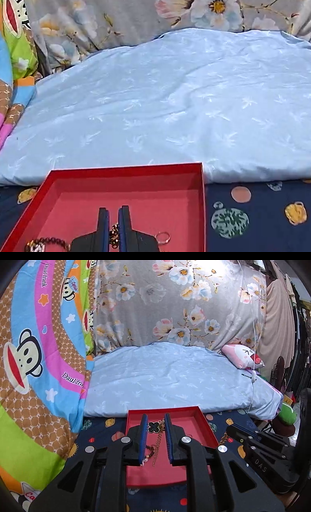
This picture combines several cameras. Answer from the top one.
From the viewpoint of this photo, point [143, 15] is 100.7 centimeters away.
The estimated depth of the shallow red tray at [153, 178] from the camera is 36.1 centimeters.
Along the camera's viewing axis, point [224, 57] is 82.1 centimeters out.
From the look of it, point [137, 211] is 34.1 centimeters from the camera.
Point [143, 15] lies at a distance from the shallow red tray at [153, 178] of about 85.1 centimeters.
Measured from the camera, point [254, 210] is 31.1 centimeters away.
Point [224, 57] and point [97, 210] sit about 67.8 centimeters from each other.
The distance between the camera and point [97, 210] comes out to 35.0 centimeters.
